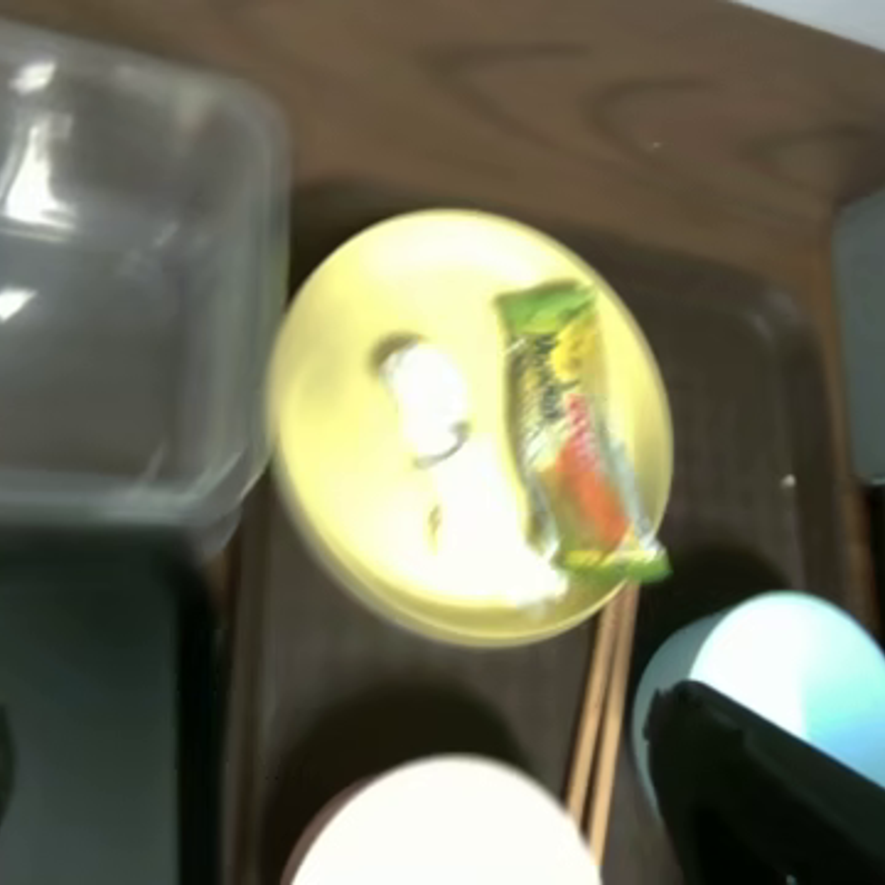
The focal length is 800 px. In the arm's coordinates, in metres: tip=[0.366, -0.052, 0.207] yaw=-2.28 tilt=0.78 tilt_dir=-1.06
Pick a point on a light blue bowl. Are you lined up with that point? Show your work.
Light blue bowl: pixel (780, 650)
Where the gripper would land if it went straight down: (134, 678)
Error right in the image ≈ 0.280 m
Error up in the image ≈ 0.012 m
Image right, in the arm's axes = (cos(yaw), sin(yaw)) = (cos(-2.28), sin(-2.28)) = (-0.651, -0.759)
Image up, in the arm's axes = (-sin(yaw), cos(yaw)) = (0.759, -0.651)
Move = error right × image right + error up × image up = 0.280 × (-0.651, -0.759) + 0.012 × (0.759, -0.651) = (-0.173, -0.220) m
Target = tip + move = (0.366, -0.052) + (-0.173, -0.220) = (0.193, -0.272) m
Distance to move = √((-0.173)² + (-0.220)²) = 0.280 m
Lined up (within 0.02 m)? 0.280 ≥ 0.02, so no
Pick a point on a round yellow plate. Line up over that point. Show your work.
Round yellow plate: pixel (414, 279)
Where the gripper would land if it went straight down: (134, 678)
Error right in the image ≈ 0.107 m
Error up in the image ≈ 0.168 m
Image right, in the arm's axes = (cos(yaw), sin(yaw)) = (cos(-2.28), sin(-2.28)) = (-0.651, -0.759)
Image up, in the arm's axes = (-sin(yaw), cos(yaw)) = (0.759, -0.651)
Move = error right × image right + error up × image up = 0.107 × (-0.651, -0.759) + 0.168 × (0.759, -0.651) = (0.058, -0.191) m
Target = tip + move = (0.366, -0.052) + (0.058, -0.191) = (0.424, -0.243) m
Distance to move = √(0.058² + (-0.191)²) = 0.200 m
Lined up to begin with (within 0.02 m)? 0.200 ≥ 0.02, so no
